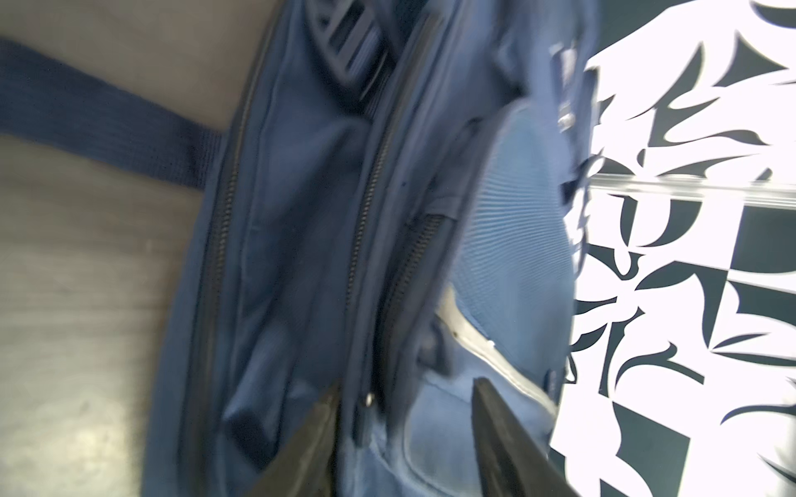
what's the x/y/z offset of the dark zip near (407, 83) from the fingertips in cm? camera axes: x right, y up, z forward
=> 0.1, 9.8, -0.6
